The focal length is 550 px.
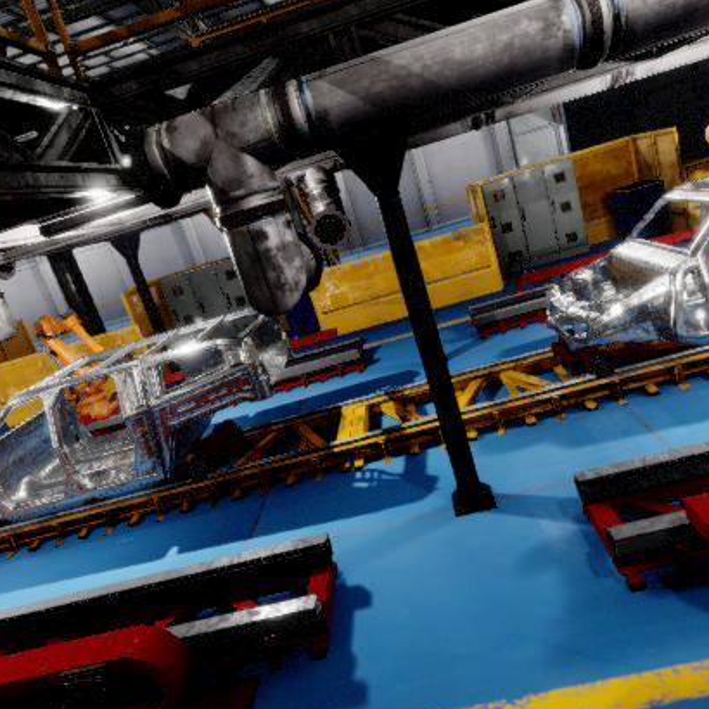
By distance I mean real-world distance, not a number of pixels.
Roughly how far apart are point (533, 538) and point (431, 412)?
2.85m

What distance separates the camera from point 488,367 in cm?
725

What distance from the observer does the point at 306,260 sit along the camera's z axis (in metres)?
4.21

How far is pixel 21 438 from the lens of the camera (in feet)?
24.7

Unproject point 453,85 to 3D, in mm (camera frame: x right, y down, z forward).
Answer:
(640, -1735, 3462)

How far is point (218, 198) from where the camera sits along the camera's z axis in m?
3.78

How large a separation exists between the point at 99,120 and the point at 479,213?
9.36 meters

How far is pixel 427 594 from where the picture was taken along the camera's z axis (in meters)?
4.14

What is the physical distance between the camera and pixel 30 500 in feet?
23.9

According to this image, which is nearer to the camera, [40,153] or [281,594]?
[40,153]

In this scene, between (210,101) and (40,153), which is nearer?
(40,153)

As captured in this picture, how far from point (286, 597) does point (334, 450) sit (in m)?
2.00

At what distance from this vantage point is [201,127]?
3615 millimetres

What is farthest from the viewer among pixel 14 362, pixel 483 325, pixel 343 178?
pixel 343 178

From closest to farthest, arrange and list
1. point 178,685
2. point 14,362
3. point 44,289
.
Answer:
point 178,685 < point 14,362 < point 44,289

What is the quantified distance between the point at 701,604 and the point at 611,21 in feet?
11.8

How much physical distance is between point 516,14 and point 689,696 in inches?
156

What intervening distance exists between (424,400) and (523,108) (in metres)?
4.40

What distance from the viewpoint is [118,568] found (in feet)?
19.2

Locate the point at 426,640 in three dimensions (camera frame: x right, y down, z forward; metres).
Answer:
(0.48, 1.88, 3.75)

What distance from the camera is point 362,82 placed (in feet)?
11.4

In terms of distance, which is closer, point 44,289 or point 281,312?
point 281,312

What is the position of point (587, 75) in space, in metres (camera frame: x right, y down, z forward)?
(3.21, -3.87, 7.38)
